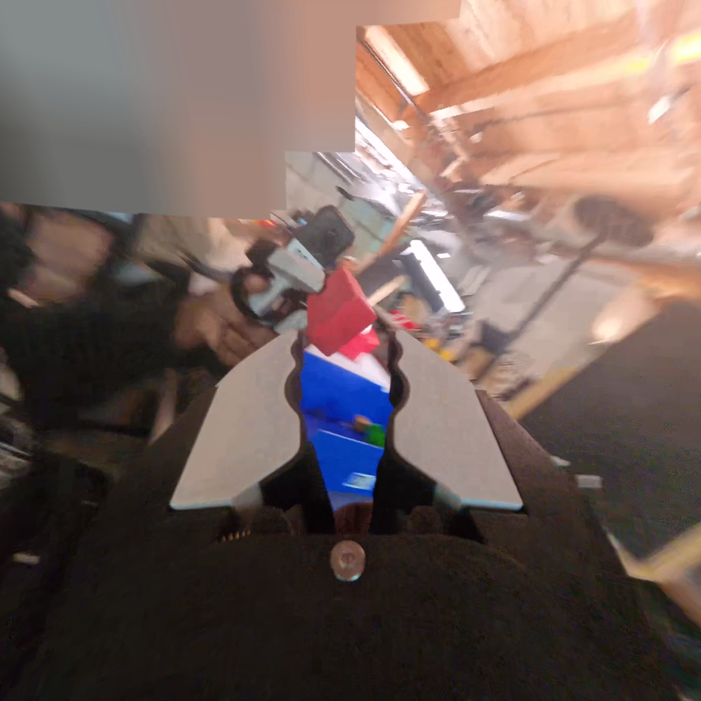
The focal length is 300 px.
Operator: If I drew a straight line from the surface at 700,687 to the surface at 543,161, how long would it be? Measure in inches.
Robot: About 184.3 in.
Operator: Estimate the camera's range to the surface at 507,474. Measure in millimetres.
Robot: Depth: 68 mm.
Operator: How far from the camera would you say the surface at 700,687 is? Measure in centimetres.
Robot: 118.1 cm, roughly.
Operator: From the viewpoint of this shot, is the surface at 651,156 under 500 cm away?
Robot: yes
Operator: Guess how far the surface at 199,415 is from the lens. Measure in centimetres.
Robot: That's 8.2 cm.
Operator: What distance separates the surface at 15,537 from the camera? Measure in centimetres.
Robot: Maybe 20.5 cm.
